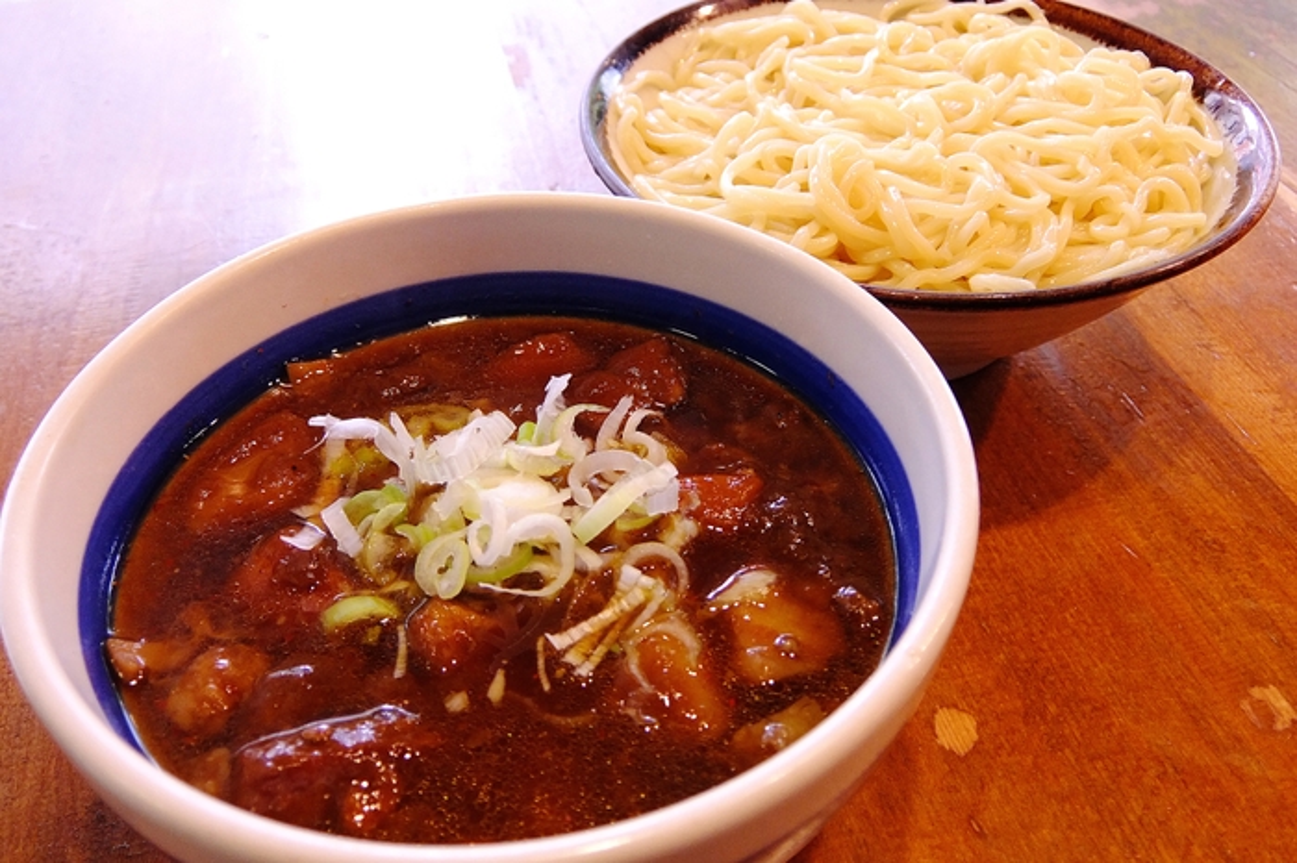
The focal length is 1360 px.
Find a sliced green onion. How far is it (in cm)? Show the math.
Position in the image: (358, 610)
Endpoints: (321, 617), (395, 604)
Apparent size = sqrt((395 - 321)^2 + (617 - 604)^2) = 75 px
True size: about 1.4 cm
Depth = focal length * true size / apparent size = 1360 * 1.4 / 75 = 25.4 cm
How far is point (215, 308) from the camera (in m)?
0.266
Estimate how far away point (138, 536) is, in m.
0.260
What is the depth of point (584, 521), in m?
0.261
